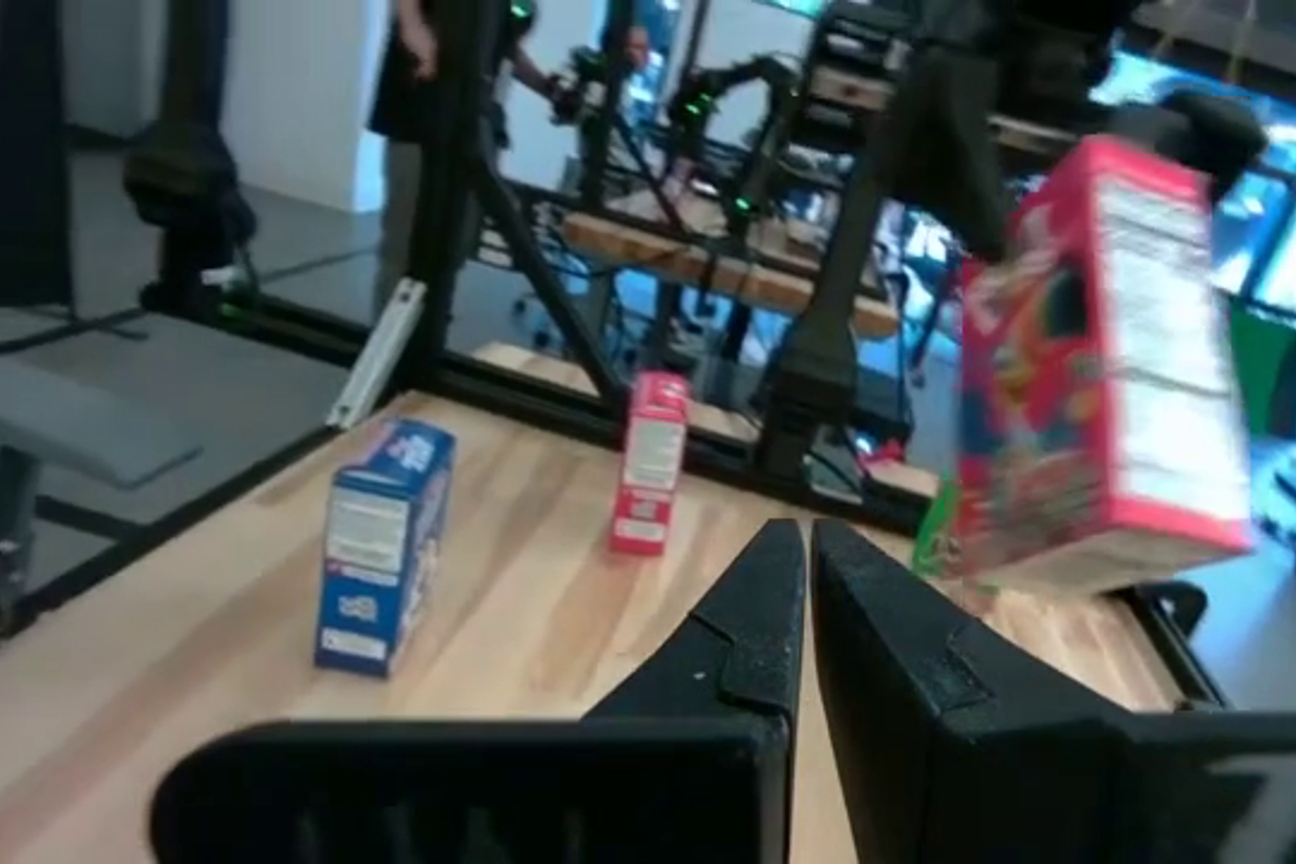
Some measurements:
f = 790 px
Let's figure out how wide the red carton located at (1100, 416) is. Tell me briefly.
The red carton located at (1100, 416): about 7.8 cm.
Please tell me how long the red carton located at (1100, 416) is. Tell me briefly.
12.9 cm or so.
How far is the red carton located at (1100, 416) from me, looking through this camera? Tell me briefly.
The depth is 19.5 cm.
